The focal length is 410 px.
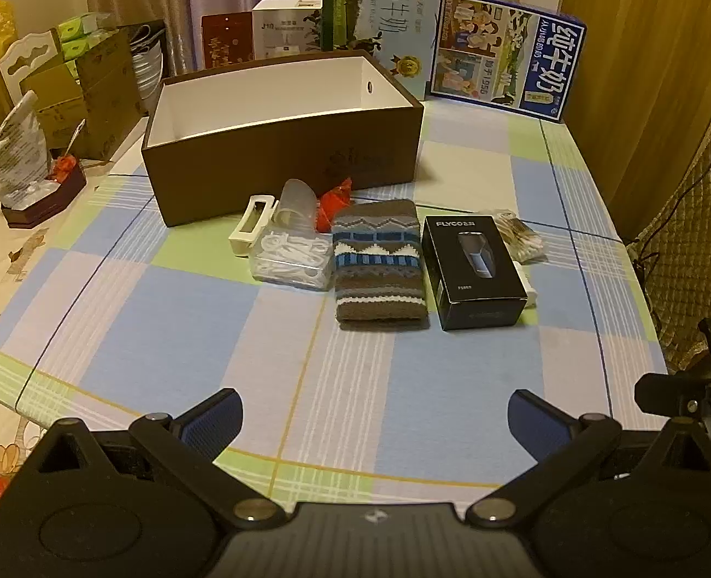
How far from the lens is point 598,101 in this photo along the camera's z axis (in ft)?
2.453

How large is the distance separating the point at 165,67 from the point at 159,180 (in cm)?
150.9

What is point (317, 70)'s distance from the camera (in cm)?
61.1

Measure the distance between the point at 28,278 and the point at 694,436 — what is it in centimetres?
62.6

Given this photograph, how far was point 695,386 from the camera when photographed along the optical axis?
0.393 feet

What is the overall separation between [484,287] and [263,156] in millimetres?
286

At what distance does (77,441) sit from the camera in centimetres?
7.2

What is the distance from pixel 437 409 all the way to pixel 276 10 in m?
0.707

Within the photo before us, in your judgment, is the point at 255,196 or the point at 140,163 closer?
the point at 255,196

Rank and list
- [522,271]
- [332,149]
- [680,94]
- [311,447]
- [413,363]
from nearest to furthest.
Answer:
1. [311,447]
2. [413,363]
3. [522,271]
4. [332,149]
5. [680,94]

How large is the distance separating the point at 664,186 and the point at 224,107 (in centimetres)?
111.1

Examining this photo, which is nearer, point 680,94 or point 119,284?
point 119,284

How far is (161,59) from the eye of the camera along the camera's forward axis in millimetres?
1395

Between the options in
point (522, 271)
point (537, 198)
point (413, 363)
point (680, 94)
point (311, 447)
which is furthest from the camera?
point (680, 94)

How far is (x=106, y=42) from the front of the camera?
39.85 inches

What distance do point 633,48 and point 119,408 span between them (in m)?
1.090

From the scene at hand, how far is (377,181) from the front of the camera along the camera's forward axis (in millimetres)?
530

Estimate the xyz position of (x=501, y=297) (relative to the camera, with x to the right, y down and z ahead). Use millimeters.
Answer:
(134, 8, 359)

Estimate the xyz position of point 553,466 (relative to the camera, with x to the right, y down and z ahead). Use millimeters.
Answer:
(39, 36, 69)

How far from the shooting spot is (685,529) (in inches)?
1.58

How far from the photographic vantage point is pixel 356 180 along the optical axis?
0.520 meters

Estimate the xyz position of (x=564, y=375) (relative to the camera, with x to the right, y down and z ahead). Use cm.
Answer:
(20.2, 8.4, 35.1)

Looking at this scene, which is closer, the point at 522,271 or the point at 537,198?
the point at 522,271
